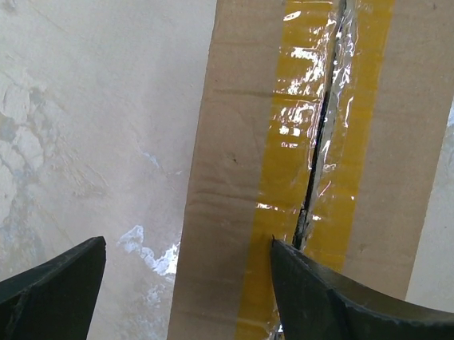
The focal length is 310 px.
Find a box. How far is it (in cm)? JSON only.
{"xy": [327, 99], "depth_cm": 14.1}
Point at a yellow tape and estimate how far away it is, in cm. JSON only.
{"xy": [309, 19], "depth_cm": 14.0}
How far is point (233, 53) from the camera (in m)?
0.15
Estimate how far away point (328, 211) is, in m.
0.14
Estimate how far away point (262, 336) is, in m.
0.15
